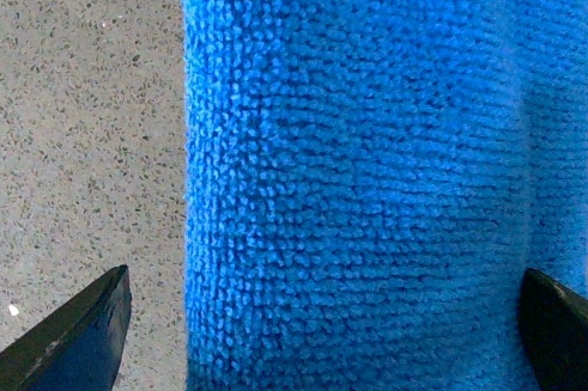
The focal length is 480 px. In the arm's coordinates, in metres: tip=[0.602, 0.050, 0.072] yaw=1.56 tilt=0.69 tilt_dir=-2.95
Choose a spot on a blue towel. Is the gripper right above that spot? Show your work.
Blue towel: pixel (391, 44)
Spot straight below the gripper: (317, 286)
Gap right in the image ≈ 0.013 m
Gap up in the image ≈ 0.040 m
Image right, in the arm's axes = (cos(yaw), sin(yaw)) = (cos(1.56), sin(1.56)) = (0.011, 1.000)
Image up, in the arm's axes = (-sin(yaw), cos(yaw)) = (-1.000, 0.011)
Move = gap right * image right + gap up * image up = 0.013 * (0.011, 1.000) + 0.040 * (-1.000, 0.011) = (-0.040, 0.013) m
Goal = tip + move = (0.602, 0.050) + (-0.040, 0.013) = (0.562, 0.063) m
Distance to move = sqrt((-0.040)^2 + 0.013^2) = 0.042 m
Lined up (within 0.02 m)? 0.042 >= 0.02, so no
